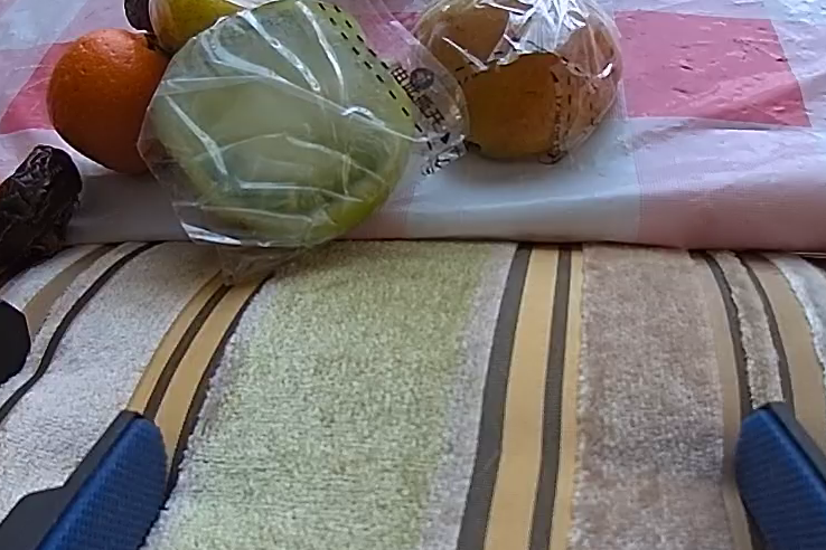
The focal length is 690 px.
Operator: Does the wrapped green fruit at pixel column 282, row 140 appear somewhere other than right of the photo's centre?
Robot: Yes.
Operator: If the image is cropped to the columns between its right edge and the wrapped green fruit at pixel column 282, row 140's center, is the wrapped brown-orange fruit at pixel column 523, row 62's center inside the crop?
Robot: Yes.
